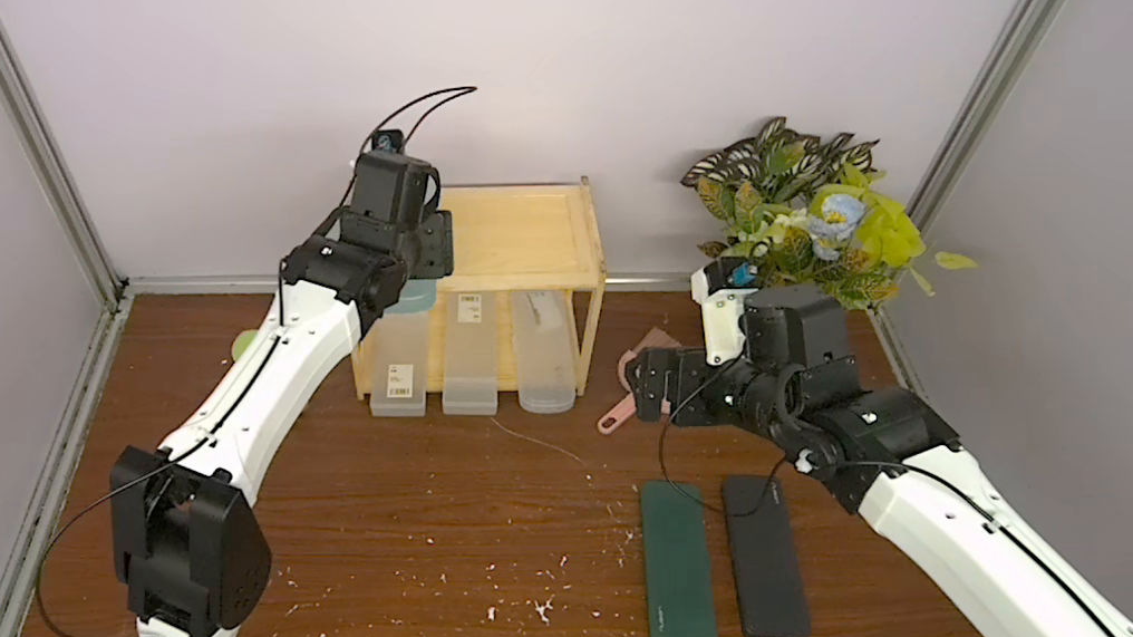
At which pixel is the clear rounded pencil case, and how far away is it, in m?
(543, 322), 1.146 m
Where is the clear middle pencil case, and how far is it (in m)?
(470, 321), 1.134 m
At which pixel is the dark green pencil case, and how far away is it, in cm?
(677, 557), 94.7 cm
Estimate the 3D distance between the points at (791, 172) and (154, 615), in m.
0.890
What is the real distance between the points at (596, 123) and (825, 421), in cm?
60.1
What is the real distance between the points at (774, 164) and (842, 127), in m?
0.110
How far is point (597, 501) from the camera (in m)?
0.997
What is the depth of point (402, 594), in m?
0.924
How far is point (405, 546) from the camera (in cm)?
95.6
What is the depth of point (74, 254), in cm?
118.0
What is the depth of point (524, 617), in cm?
90.3
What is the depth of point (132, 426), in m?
1.094
